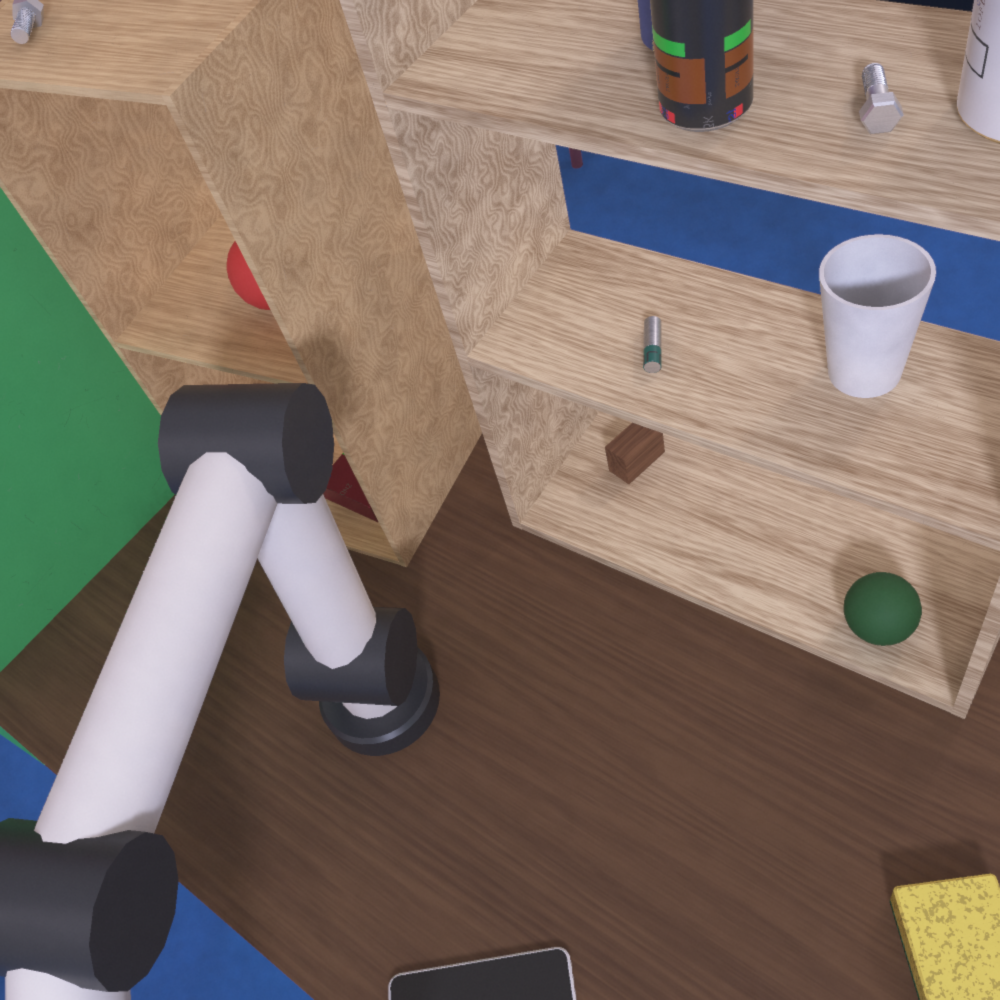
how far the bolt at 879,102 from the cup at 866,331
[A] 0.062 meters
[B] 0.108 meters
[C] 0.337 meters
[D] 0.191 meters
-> [D]
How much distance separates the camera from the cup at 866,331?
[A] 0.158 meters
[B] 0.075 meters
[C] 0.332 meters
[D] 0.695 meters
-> [D]
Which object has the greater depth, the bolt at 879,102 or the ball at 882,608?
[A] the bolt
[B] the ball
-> [B]
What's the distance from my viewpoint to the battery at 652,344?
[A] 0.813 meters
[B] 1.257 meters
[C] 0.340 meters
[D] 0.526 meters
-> [A]
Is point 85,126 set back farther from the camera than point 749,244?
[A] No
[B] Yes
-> [A]
